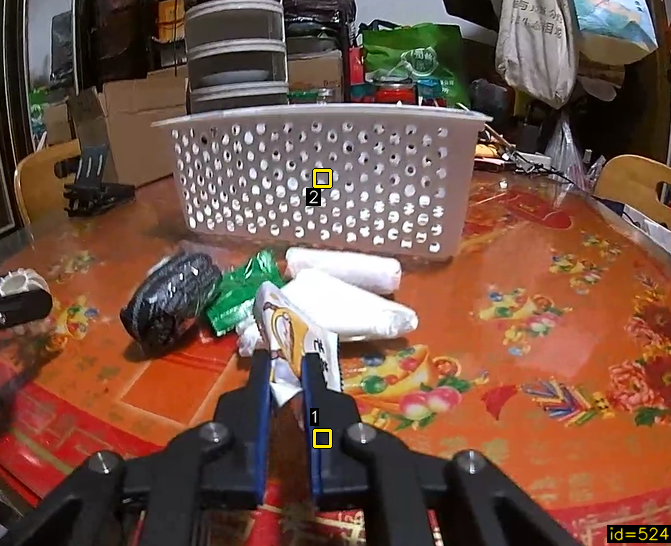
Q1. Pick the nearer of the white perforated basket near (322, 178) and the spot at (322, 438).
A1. the spot at (322, 438)

